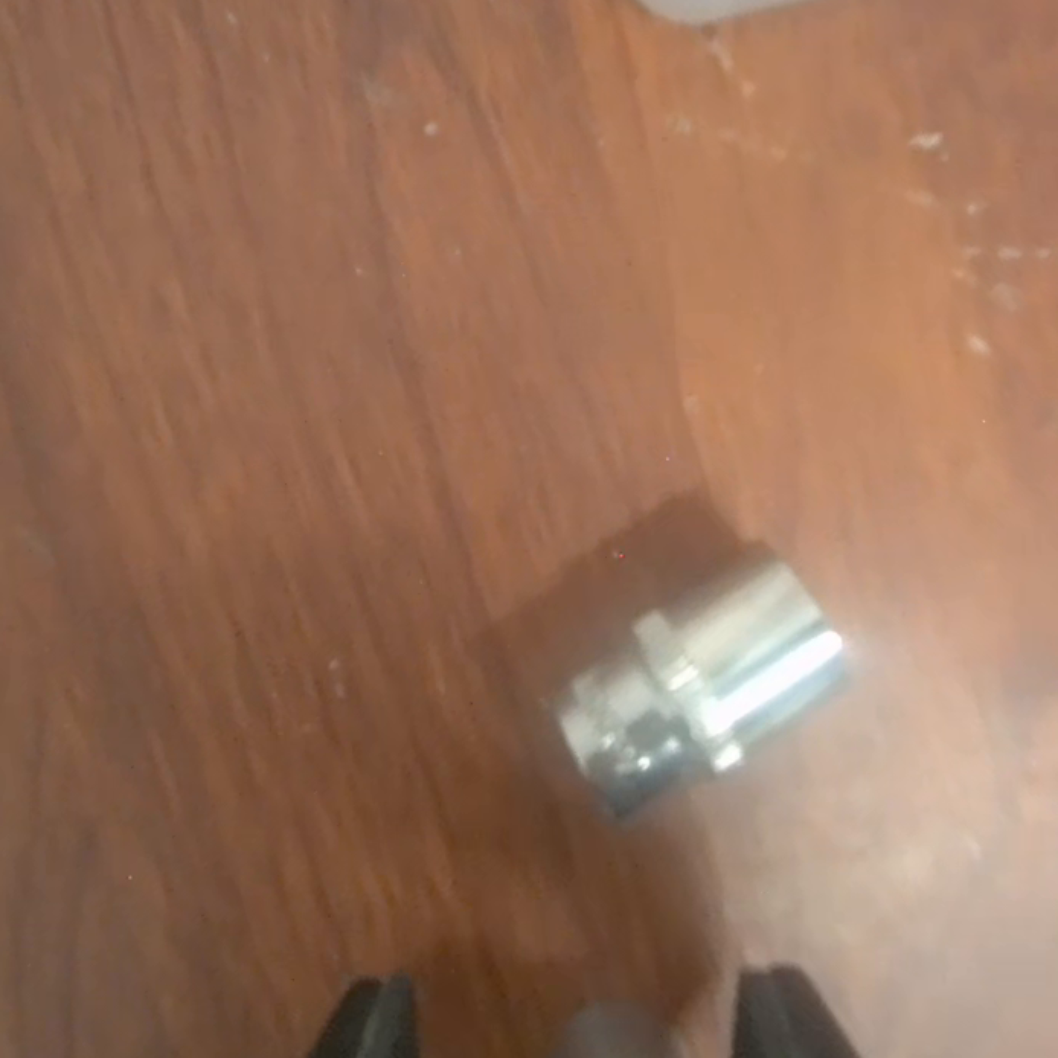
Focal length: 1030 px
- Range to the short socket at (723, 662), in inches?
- 3.8 inches or so.
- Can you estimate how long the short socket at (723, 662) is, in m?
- About 0.026 metres.
